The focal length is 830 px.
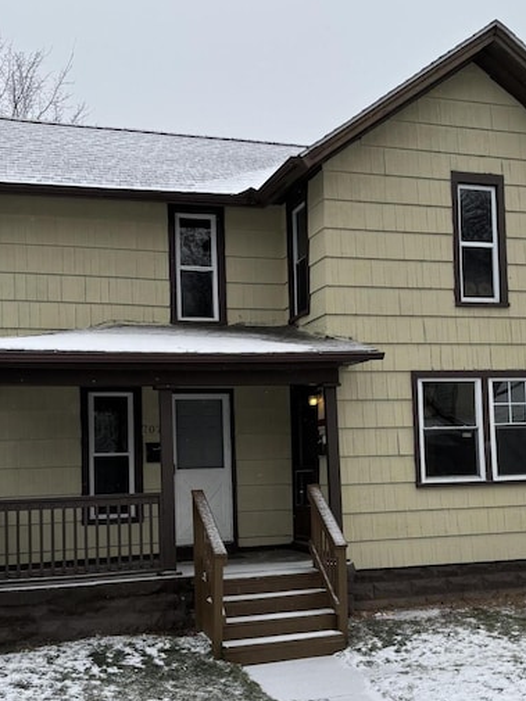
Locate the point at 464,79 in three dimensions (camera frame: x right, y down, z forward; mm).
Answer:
(2641, -3528, 11308)

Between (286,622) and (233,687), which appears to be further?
(286,622)

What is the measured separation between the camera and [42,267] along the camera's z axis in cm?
1074

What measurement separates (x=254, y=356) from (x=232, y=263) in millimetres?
2775

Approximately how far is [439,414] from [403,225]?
2.43 m

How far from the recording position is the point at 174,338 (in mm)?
10005

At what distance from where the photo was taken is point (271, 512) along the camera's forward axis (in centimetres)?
1105

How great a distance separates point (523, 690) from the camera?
6.74 metres

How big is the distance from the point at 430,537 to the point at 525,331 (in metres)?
3.04

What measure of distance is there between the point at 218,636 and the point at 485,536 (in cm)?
421

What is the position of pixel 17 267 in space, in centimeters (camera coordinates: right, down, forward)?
(-310, -104, 1063)

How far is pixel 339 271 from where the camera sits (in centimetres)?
1038

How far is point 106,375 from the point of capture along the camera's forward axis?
891 cm

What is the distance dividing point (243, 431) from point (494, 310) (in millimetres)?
3655

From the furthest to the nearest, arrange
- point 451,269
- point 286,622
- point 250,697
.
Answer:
point 451,269 > point 286,622 > point 250,697

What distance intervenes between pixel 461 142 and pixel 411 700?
732 centimetres

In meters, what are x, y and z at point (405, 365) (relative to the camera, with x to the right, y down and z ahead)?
(1.79, 0.20, 10.46)

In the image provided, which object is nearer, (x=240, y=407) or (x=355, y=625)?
(x=355, y=625)

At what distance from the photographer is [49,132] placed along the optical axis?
508 inches

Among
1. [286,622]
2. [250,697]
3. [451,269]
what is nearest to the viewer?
[250,697]

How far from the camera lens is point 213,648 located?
7.81 m

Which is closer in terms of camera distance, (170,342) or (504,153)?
(170,342)

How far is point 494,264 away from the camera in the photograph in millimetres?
11108
